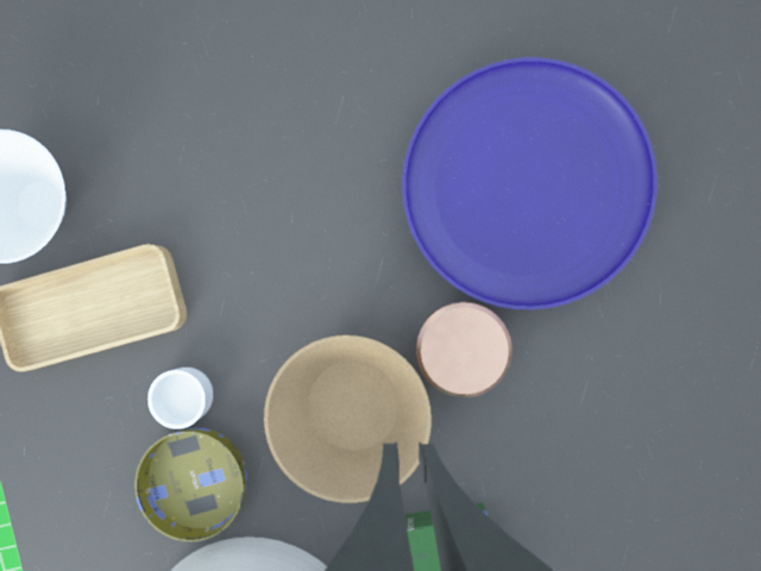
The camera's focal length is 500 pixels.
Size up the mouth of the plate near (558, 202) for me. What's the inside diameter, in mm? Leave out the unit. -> 221
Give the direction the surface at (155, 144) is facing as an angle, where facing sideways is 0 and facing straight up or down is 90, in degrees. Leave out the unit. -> 90
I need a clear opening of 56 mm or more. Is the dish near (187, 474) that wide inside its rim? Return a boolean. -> True
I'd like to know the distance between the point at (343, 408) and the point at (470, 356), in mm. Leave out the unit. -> 135
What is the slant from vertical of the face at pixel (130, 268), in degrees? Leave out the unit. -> 90
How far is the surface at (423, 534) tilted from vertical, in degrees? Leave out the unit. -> 89
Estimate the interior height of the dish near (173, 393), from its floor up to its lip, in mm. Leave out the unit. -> 17
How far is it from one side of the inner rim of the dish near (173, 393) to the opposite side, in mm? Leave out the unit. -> 49
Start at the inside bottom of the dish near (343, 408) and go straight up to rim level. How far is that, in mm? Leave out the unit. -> 49
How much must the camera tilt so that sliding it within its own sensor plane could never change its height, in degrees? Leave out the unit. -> 3
